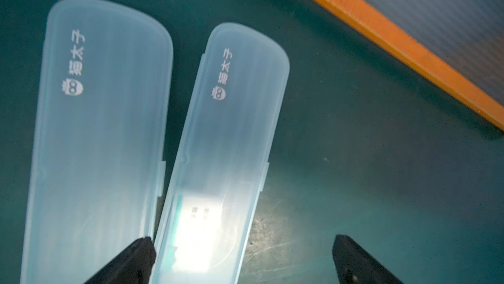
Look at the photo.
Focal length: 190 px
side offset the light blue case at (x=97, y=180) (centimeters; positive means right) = -10.7
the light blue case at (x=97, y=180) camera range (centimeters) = 13.7
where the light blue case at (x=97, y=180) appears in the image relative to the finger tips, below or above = above
